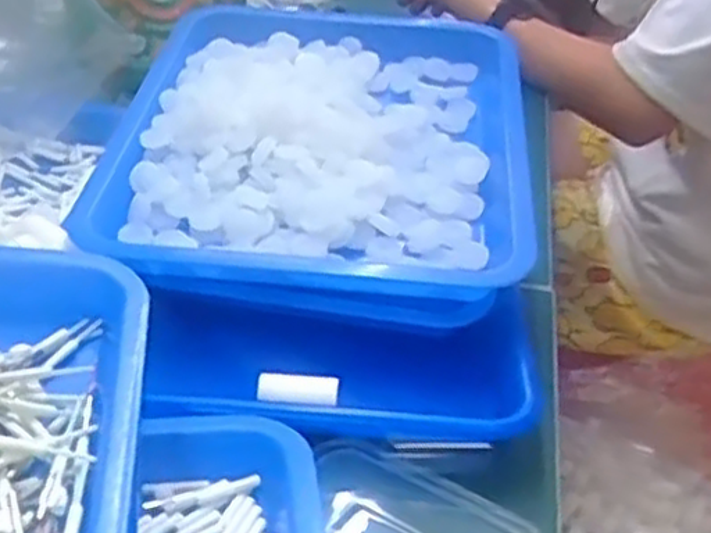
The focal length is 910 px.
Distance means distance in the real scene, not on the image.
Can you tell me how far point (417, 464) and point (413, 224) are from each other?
0.164 metres

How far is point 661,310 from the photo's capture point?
1083 mm

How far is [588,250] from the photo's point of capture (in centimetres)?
107.9

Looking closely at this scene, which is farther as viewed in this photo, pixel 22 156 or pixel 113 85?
pixel 113 85

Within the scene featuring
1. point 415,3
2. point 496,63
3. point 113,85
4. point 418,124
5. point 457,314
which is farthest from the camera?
point 415,3

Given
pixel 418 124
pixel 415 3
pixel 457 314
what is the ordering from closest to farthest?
pixel 457 314 < pixel 418 124 < pixel 415 3

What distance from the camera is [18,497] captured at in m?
0.335

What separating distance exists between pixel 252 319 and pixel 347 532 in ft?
0.528

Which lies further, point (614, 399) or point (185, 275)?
point (614, 399)

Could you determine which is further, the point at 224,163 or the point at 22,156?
the point at 22,156

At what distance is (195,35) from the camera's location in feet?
2.307

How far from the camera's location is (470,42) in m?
0.726

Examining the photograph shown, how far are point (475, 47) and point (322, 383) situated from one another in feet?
1.195

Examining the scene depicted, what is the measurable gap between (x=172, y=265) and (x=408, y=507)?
0.189m

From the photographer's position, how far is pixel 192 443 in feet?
1.357

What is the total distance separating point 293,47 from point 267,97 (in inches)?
4.13

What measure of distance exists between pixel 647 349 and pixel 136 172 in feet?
2.429

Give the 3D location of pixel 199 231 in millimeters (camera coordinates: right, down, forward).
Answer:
(-93, -21, 537)

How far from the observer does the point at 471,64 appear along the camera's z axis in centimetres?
70.7

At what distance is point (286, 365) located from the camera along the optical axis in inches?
21.10

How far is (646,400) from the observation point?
106.9 cm

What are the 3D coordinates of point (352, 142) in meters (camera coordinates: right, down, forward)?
(-0.003, -0.079, 0.582)

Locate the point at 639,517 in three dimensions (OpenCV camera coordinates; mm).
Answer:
(312, 276, 1027)
